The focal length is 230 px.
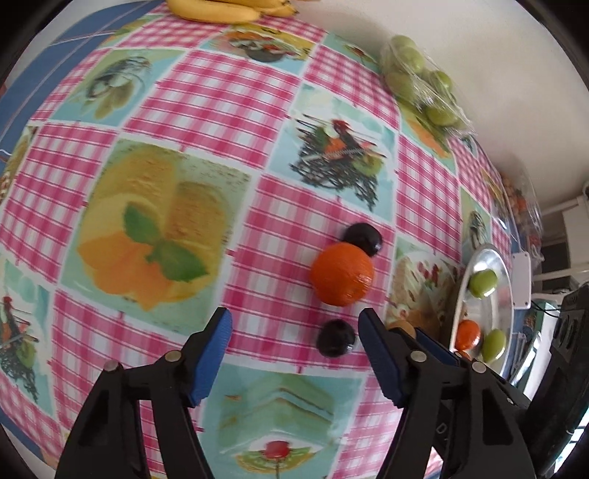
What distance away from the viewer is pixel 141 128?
12.5cm

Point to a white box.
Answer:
(522, 282)

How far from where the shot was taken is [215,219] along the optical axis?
13.8cm

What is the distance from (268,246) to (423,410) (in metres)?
0.126

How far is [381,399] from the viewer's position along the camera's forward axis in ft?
0.518

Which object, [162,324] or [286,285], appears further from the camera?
[286,285]

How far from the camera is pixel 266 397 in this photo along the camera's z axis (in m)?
0.129

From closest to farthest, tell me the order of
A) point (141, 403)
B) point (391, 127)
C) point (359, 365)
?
point (141, 403), point (359, 365), point (391, 127)

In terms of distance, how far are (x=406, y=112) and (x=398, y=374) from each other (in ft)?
1.006

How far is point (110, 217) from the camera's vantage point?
113mm

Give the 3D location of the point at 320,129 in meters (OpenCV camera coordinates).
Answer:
(0.024, -0.109, 0.177)

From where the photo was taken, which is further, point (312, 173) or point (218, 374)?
point (312, 173)

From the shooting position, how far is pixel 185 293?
125 mm

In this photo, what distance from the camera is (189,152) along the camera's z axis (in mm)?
137

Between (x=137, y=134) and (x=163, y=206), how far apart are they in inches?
2.72

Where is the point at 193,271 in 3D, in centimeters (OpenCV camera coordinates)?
(-6.1, 1.1, 12.9)

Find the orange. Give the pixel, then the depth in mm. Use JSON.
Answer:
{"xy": [341, 275], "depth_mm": 126}

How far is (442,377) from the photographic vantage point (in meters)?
0.062

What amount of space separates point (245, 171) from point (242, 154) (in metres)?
0.015
